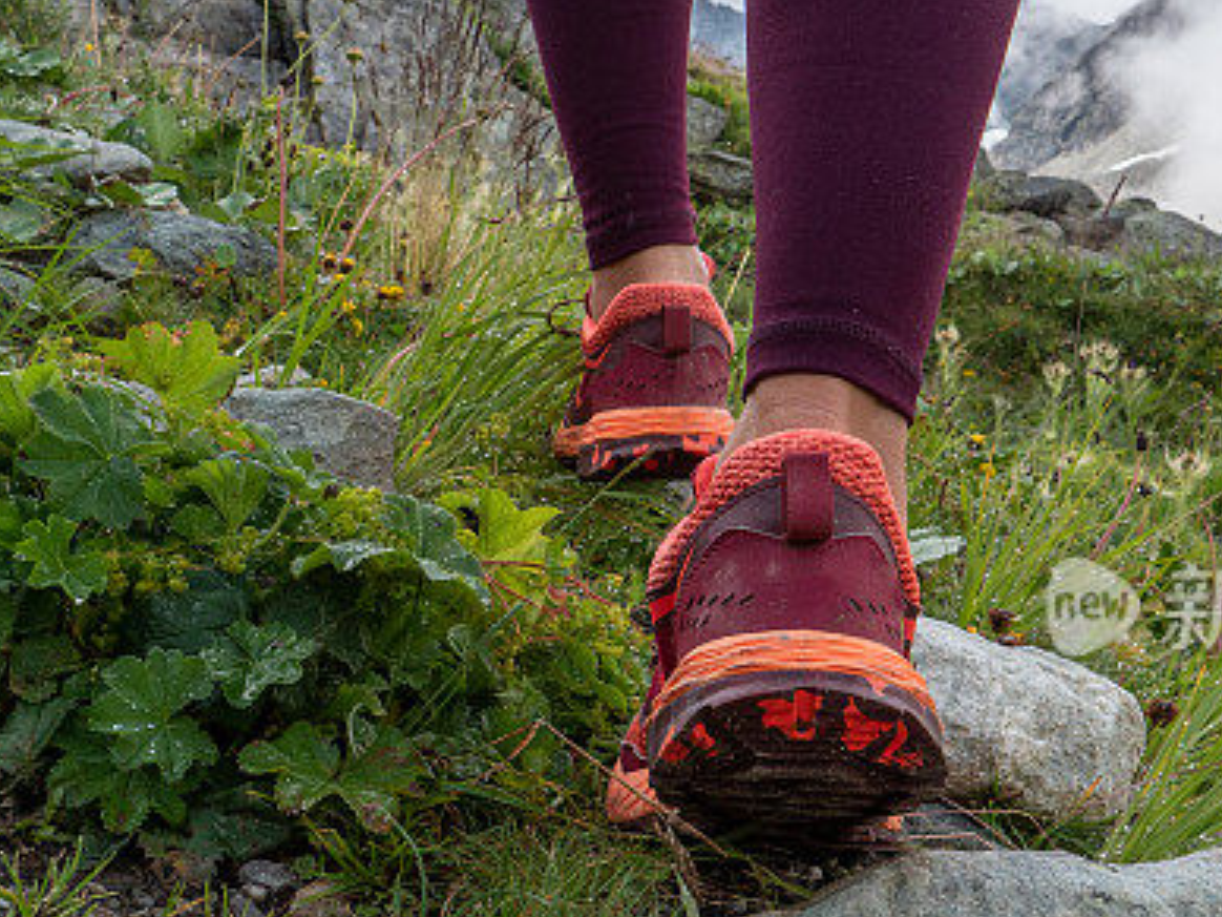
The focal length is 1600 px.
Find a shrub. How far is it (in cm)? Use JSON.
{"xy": [171, 616], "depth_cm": 62.5}
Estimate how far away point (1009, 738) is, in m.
0.675
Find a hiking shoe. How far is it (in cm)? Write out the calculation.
Position in the image: (782, 653)
Edges: (760, 836), (810, 430)
Apparent span = sqrt((810 - 760)^2 + (836 - 430)^2) = 409 px
Physical span: about 13.0 cm
Distance = focal length * physical span / apparent span = 1600 * 13.0 / 409 = 50.9 cm
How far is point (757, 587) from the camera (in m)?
0.513
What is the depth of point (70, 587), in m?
0.596
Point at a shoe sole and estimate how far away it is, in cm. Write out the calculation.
Position in the image: (795, 735)
Edges: (650, 735), (940, 732)
Apparent span = sqrt((940 - 650)^2 + (735 - 732)^2) = 290 px
Physical span: about 8.8 cm
Distance = focal length * physical span / apparent span = 1600 * 8.8 / 290 = 48.6 cm
